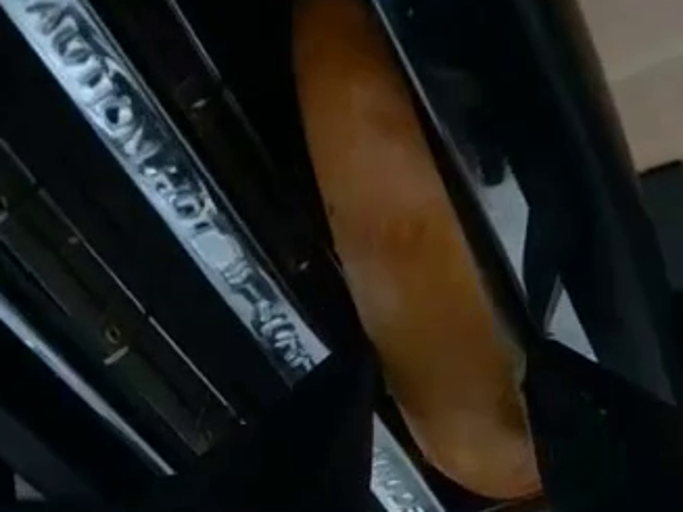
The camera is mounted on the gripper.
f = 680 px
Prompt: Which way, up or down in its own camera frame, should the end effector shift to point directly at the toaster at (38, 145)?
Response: Up.

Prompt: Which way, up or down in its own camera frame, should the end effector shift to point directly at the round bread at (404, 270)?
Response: Up.

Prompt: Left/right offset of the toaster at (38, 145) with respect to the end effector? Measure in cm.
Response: 6.5 centimeters left.

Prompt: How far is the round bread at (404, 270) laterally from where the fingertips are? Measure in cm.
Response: 0.9 centimeters left.

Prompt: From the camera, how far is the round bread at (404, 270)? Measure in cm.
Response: About 10.0 centimeters.

